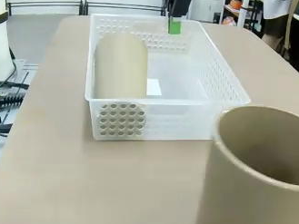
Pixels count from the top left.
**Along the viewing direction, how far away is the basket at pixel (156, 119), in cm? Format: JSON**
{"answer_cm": 41.4}

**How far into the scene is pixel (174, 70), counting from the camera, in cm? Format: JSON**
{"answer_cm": 65.0}

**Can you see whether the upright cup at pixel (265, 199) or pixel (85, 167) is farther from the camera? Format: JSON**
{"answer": "pixel (85, 167)"}

